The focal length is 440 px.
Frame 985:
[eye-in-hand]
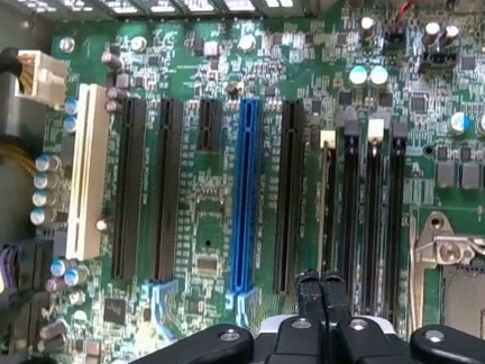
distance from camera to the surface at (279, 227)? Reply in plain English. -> In camera coordinates, the surface at (279, 227) has a depth of 20.1 centimetres.
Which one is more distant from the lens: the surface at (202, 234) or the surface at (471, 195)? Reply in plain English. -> In terms of distance to the camera, between the surface at (202, 234) and the surface at (471, 195) the larger belongs to the surface at (202, 234).
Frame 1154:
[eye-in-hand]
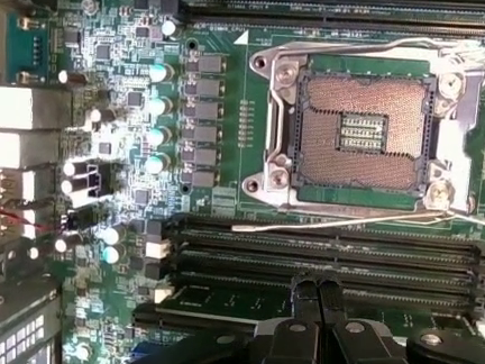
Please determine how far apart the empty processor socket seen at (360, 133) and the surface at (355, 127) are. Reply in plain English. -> The empty processor socket seen at (360, 133) and the surface at (355, 127) are 0.3 centimetres apart.
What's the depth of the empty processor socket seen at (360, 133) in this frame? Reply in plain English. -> In this image, the depth of the empty processor socket seen at (360, 133) is roughly 18.9 centimetres.
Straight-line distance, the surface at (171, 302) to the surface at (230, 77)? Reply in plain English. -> The distance from the surface at (171, 302) to the surface at (230, 77) is 10.1 centimetres.
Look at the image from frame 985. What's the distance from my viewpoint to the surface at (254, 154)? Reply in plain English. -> The z-distance from the camera to the surface at (254, 154) is 20.6 centimetres.
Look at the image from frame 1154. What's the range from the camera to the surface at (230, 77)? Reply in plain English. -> The surface at (230, 77) sits 19.9 centimetres from the camera.
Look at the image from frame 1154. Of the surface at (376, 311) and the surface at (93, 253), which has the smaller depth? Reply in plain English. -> Comparing how far the surface at (376, 311) and the surface at (93, 253) are from the camera, the nearer is the surface at (376, 311).
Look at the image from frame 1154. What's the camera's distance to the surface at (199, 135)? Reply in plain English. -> The z-distance from the camera to the surface at (199, 135) is 20.0 centimetres.
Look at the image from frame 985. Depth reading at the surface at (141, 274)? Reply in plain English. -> The camera sees the surface at (141, 274) at a depth of 22.8 centimetres.
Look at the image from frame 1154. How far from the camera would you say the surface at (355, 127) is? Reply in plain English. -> The picture puts the surface at (355, 127) at a depth of 19.0 centimetres.
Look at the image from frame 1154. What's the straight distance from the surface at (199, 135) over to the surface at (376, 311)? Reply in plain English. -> In the real scene, the surface at (199, 135) and the surface at (376, 311) are separated by 11.1 centimetres, point to point.
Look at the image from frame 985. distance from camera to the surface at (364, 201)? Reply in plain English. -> The depth of the surface at (364, 201) is 19.8 centimetres.
